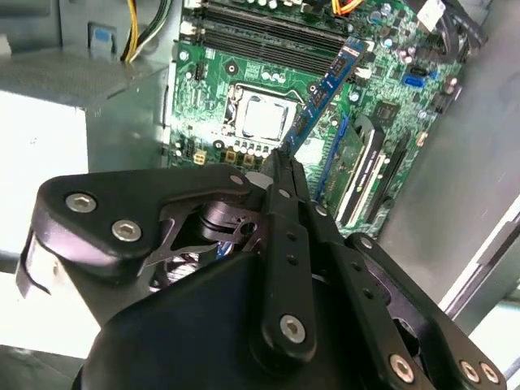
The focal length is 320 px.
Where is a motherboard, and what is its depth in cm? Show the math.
Pixel: (255, 57)
Edge pixels: (180, 41), (426, 139)
Apparent size = √((426 − 180)² + (139 − 41)²) = 265 px
True size ≈ 24.4 cm
Distance = focal length × true size ÷ apparent size = 320 × 24.4 ÷ 265 = 29.5 cm
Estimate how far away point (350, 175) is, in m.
0.26
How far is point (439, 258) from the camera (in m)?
0.25
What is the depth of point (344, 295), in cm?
8.3
